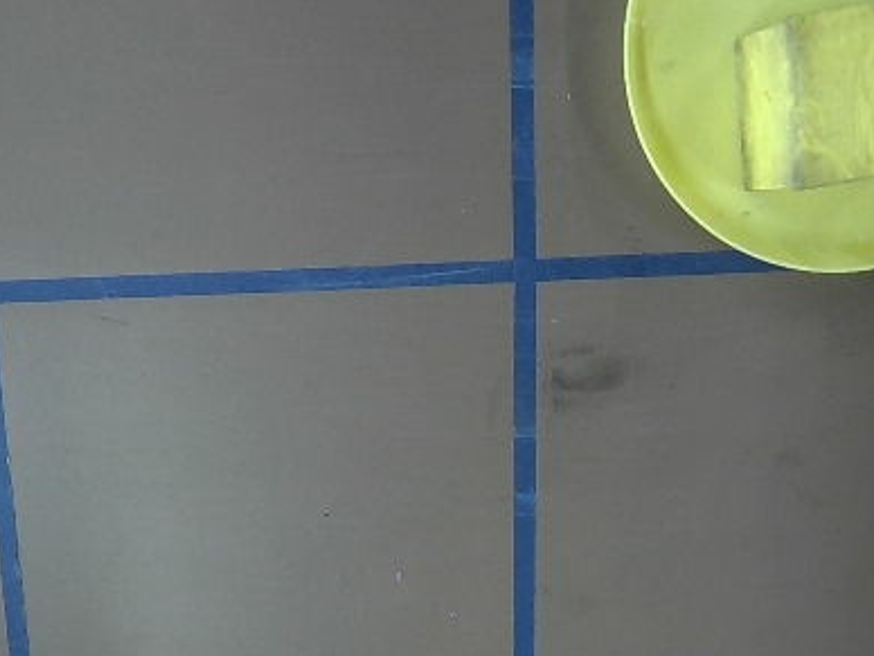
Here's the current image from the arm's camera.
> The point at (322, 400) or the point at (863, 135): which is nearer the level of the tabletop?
The point at (322, 400)
